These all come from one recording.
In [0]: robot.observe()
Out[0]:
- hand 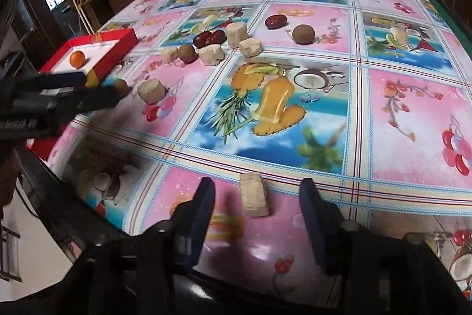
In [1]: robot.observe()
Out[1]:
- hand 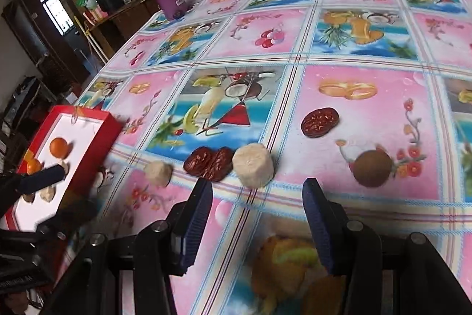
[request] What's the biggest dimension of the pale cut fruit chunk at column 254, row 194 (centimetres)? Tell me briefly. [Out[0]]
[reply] Looks like 2.7 cm.
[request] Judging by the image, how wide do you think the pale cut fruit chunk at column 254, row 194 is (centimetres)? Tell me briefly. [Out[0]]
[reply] roughly 1.5 cm
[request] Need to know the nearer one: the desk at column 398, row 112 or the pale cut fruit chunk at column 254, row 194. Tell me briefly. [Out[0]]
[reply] It's the pale cut fruit chunk.
